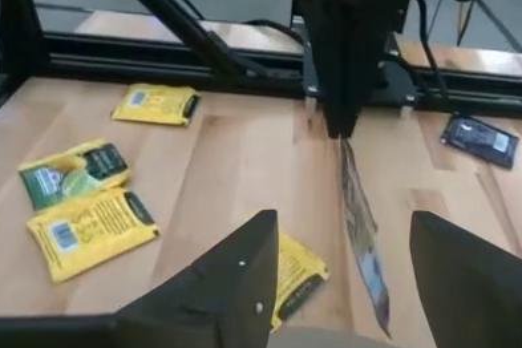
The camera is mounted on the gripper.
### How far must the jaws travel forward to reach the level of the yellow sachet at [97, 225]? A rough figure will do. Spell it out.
eighteen centimetres

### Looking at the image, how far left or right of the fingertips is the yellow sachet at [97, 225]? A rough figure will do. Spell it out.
left: seventeen centimetres

